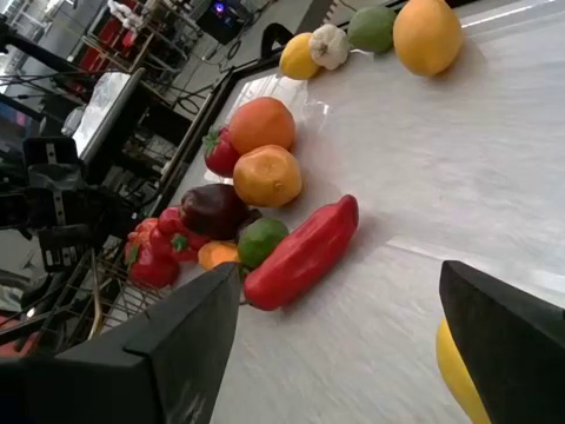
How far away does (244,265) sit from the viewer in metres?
0.375

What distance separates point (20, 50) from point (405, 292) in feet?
5.672

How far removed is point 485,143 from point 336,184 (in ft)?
0.466

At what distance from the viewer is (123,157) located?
3.798 ft

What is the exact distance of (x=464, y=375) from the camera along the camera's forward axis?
155 millimetres

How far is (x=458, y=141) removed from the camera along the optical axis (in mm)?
263

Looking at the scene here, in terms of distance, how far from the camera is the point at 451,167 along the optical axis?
257 mm

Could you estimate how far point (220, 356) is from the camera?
90 mm

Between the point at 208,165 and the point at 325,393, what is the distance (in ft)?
1.104

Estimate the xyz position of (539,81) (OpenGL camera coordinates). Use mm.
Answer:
(165, 84, -233)

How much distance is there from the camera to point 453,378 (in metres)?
0.161

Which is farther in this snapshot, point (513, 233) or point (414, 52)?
point (414, 52)

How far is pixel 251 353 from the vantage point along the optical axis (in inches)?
13.24

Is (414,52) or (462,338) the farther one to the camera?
(414,52)

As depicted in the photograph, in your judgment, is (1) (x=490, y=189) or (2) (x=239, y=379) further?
(2) (x=239, y=379)

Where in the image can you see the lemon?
(456, 365)

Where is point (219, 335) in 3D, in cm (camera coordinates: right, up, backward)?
(-1.4, -2.8, -8.8)

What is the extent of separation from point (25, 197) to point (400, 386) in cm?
50.8
